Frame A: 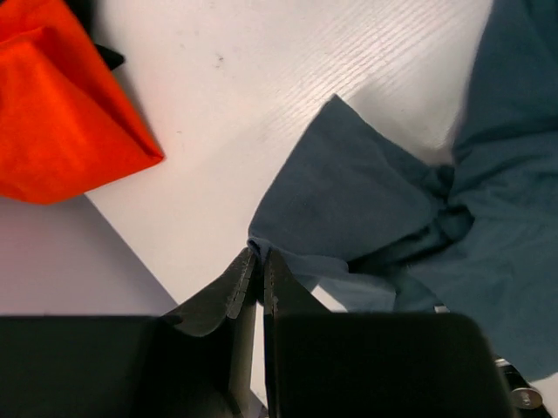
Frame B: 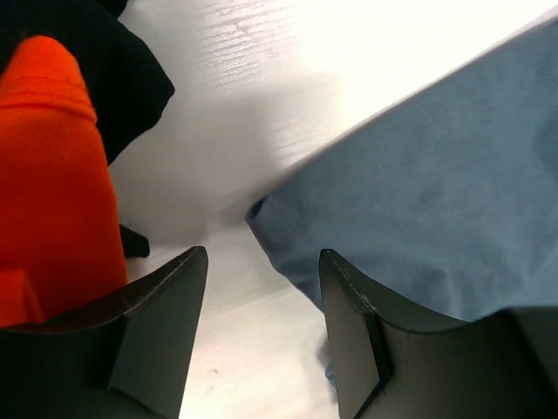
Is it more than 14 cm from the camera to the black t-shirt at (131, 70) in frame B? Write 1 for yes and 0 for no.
0

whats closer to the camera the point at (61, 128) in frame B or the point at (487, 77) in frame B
The point at (61, 128) in frame B.

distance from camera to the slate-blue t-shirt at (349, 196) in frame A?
29.2 cm.

